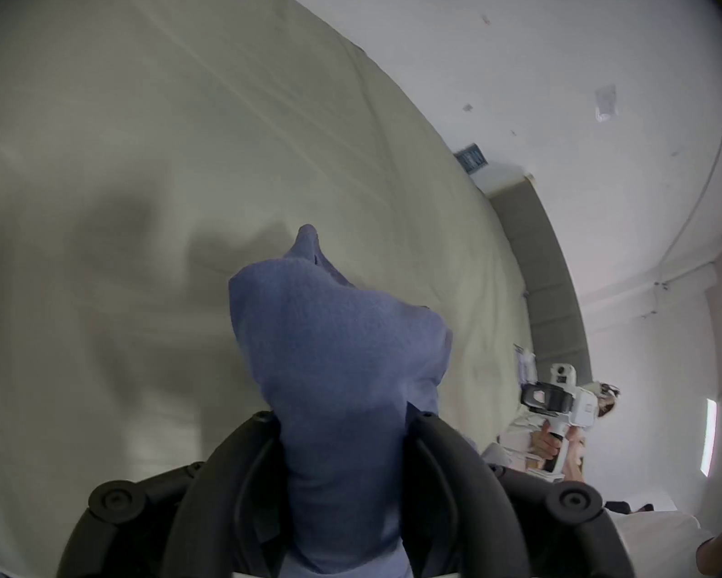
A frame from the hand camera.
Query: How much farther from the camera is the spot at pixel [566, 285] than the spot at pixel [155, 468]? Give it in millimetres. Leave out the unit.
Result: 967
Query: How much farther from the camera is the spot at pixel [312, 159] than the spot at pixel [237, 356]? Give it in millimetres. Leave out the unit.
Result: 111
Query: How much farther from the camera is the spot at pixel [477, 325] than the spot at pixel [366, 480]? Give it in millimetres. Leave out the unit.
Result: 415
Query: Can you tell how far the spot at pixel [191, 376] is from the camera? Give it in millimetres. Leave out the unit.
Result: 119
